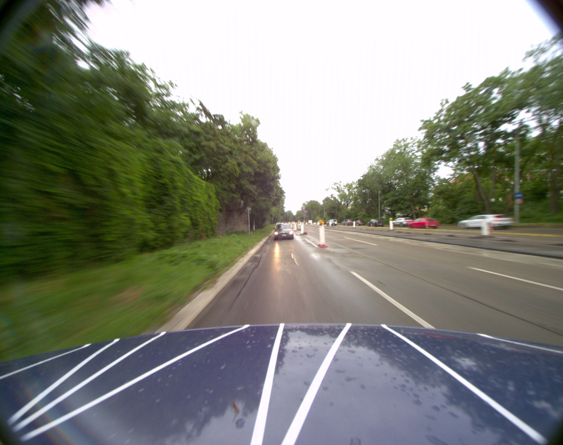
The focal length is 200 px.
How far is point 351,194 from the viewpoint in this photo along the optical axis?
66.1 meters

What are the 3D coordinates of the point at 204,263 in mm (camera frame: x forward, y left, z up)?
(6367, 2509, -1251)

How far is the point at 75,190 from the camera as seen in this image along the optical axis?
5.23 metres

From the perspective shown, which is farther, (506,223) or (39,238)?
(506,223)

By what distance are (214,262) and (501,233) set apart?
69.9ft

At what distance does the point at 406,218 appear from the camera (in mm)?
33505

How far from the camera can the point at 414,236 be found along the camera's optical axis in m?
15.9

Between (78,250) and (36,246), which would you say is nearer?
(36,246)

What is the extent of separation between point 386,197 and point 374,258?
4363 centimetres

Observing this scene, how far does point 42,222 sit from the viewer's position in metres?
4.52

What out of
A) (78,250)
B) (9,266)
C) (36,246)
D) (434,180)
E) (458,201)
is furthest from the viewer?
(434,180)

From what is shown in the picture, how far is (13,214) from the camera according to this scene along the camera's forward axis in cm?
409

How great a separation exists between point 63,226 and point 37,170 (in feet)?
4.35

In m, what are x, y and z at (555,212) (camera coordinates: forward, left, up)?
(18.89, -26.05, 1.18)

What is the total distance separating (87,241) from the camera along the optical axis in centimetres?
540

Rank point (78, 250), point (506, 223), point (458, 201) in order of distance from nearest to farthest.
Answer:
point (78, 250) → point (506, 223) → point (458, 201)

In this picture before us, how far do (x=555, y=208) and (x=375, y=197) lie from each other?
33432mm

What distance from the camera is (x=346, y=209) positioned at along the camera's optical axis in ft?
232

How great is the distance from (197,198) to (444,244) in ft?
47.2

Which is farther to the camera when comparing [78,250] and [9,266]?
[78,250]

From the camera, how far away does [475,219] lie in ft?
69.9

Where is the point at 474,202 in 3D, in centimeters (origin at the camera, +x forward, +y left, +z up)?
(2654, -2569, 303)

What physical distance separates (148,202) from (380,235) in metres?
18.4
